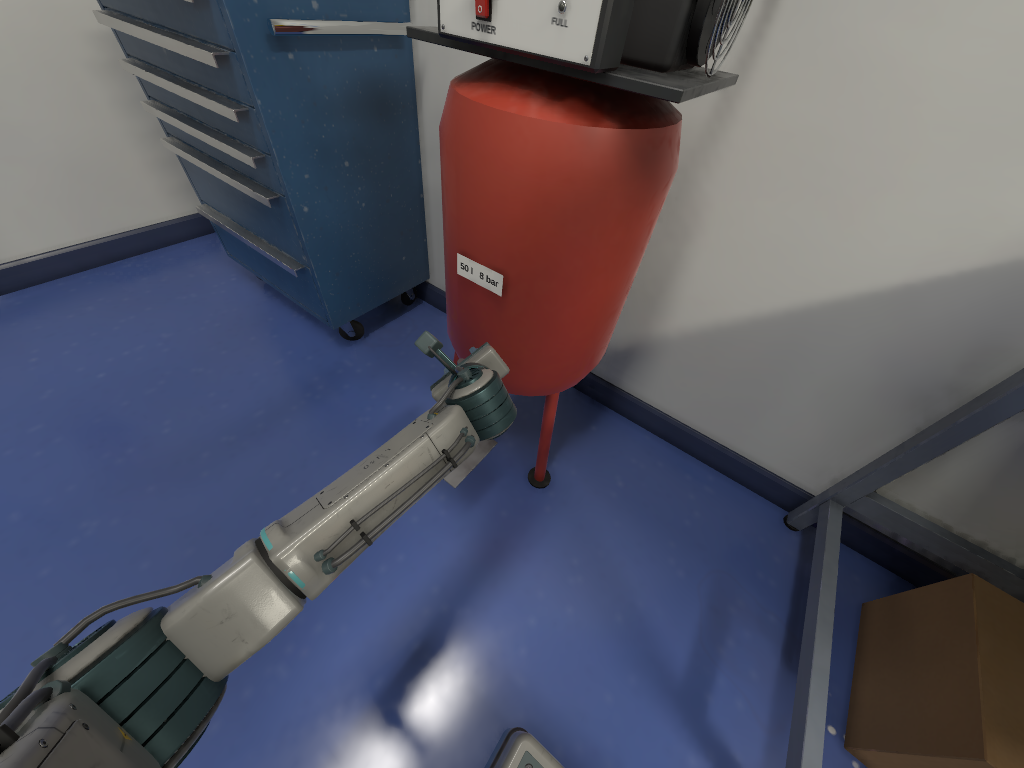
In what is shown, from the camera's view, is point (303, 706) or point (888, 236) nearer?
point (888, 236)

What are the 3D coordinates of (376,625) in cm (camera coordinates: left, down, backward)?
(30.3, 53.9, -81.5)

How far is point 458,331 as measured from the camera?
773 mm

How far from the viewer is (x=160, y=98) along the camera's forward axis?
105.2cm

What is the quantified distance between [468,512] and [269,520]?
0.51m

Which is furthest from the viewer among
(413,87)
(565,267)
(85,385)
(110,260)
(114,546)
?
(110,260)

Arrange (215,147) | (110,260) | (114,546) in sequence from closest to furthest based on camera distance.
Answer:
(114,546), (215,147), (110,260)

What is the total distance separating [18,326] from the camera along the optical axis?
4.236 feet

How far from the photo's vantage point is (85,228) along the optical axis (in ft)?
4.86

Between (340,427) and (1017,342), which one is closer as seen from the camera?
(1017,342)

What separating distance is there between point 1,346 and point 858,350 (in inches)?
98.34

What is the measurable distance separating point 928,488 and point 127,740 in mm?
1351

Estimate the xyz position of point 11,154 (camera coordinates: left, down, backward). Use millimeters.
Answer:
(1725, -791, -1258)

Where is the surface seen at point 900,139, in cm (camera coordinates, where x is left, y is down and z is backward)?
(-62.9, -39.6, -59.1)

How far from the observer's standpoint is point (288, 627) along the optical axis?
797 mm

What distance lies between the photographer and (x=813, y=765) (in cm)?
60.0

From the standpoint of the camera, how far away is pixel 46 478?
95.5 centimetres

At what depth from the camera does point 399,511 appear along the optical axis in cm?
34.3

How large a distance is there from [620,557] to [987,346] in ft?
2.75

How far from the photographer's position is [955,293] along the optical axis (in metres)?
0.65

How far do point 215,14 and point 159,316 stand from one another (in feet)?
3.70

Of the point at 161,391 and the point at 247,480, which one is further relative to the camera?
the point at 161,391

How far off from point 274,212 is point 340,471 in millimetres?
756
